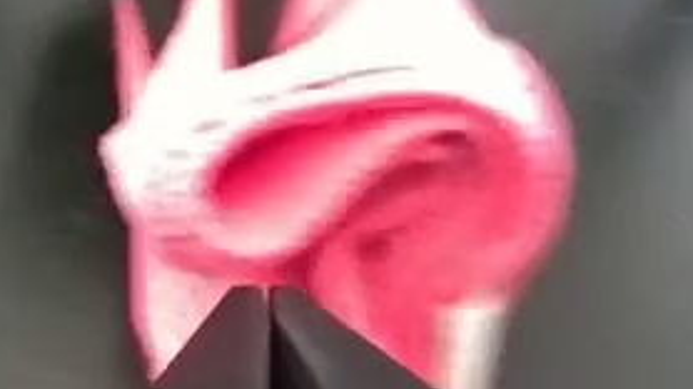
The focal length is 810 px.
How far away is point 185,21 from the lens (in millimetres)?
138

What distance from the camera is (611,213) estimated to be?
0.604ft

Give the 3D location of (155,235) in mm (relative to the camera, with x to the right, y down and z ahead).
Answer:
(-28, 6, 116)

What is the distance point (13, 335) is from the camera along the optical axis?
0.426 ft

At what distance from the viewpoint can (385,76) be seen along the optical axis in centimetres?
11.4

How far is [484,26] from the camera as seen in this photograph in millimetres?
213

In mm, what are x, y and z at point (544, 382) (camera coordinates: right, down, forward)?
(34, 33, 150)

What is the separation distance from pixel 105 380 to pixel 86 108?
0.061 metres

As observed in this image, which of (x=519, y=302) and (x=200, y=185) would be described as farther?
(x=519, y=302)

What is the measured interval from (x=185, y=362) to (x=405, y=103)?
5.3cm

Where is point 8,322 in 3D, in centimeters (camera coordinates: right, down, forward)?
(-5.8, 2.2, 13.1)

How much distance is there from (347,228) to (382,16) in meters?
0.033

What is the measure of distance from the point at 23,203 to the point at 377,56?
74 mm

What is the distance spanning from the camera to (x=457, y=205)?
4.94 inches

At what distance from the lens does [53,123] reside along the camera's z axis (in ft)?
0.521

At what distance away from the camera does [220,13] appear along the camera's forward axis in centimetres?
13.7

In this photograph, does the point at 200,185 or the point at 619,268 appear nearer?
the point at 200,185

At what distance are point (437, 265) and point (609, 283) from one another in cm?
6.0

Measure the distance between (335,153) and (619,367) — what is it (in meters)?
0.074

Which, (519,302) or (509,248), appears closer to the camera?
(509,248)

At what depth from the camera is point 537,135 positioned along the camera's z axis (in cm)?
12.0
